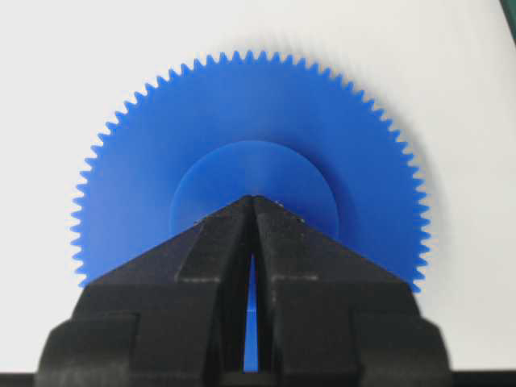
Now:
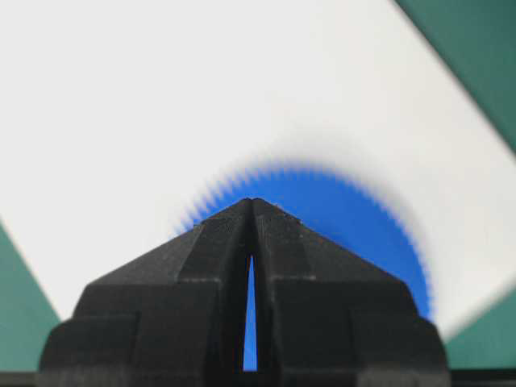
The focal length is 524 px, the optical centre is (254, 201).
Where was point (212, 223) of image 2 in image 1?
on the gripper
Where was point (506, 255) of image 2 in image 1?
out of view
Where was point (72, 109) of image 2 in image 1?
out of view
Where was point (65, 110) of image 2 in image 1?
out of view
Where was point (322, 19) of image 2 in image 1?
out of view
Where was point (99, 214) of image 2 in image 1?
out of view
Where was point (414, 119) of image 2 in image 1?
out of view
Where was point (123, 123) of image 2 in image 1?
out of view
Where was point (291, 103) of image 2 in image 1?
out of view
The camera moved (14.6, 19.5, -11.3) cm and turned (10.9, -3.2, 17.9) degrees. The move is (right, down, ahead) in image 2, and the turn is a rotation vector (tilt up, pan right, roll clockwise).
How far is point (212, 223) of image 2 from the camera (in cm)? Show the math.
In image 1: it moves with the camera, so can't triangulate
Estimated depth ≈ 12.7 cm
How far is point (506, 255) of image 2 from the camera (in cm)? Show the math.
In image 1: out of view, so can't triangulate
Estimated depth ≈ 24.6 cm
